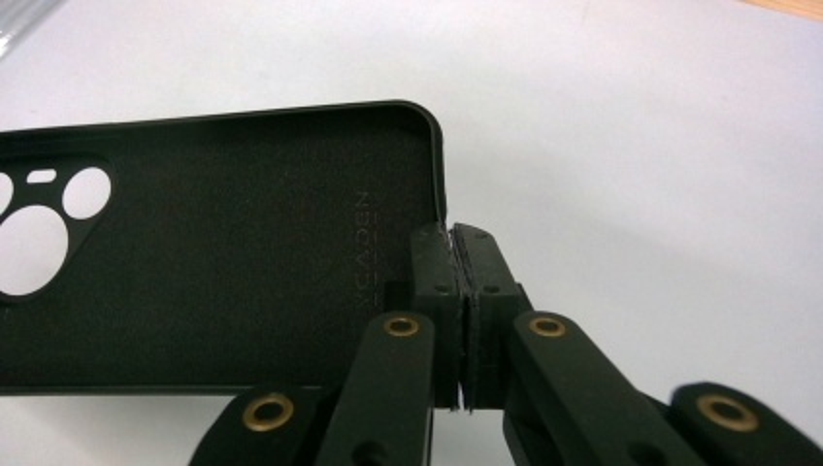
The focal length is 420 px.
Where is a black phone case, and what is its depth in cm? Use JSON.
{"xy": [212, 296], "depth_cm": 10.0}
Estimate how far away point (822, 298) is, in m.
0.174
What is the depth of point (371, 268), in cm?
9.6
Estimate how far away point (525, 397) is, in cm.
6.7
